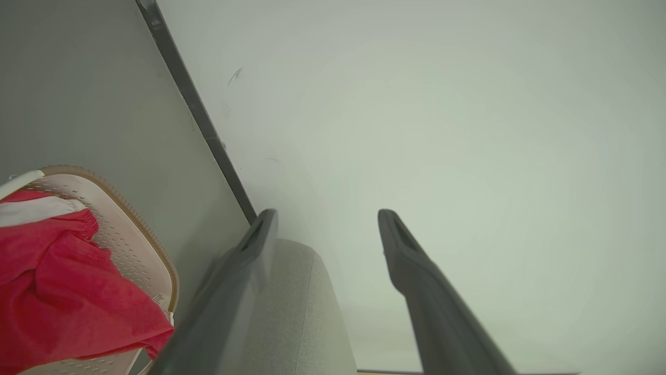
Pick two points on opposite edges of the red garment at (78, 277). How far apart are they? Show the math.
Physical size ≈ 18.9 cm
Edge pixels: (71, 212), (87, 358)
Size in the image = √((87 − 71)² + (358 − 212)²) = 147 px
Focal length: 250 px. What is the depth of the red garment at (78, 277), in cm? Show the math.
Depth = focal length × physical size / size in the image = 250 × 18.9 / 147 = 32.1 cm
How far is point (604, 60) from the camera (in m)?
0.60
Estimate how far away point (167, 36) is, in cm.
64.1
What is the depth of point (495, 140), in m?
0.75
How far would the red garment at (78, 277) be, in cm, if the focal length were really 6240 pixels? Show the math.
Depth = focal length × physical size / size in the image = 6240 × 18.9 / 147 = 802.3 cm
